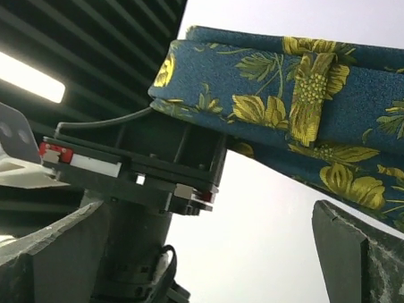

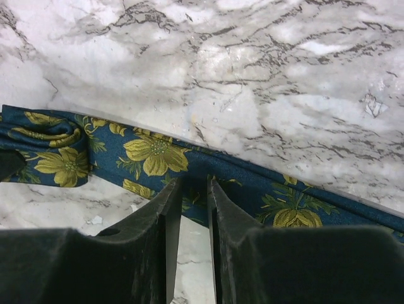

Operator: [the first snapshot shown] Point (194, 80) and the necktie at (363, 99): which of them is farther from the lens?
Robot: point (194, 80)
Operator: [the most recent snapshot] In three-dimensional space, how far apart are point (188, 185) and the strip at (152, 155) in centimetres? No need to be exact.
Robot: approximately 3 cm
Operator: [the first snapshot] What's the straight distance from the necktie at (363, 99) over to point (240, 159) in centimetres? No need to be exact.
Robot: approximately 67 cm
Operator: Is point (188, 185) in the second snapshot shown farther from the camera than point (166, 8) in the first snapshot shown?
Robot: no
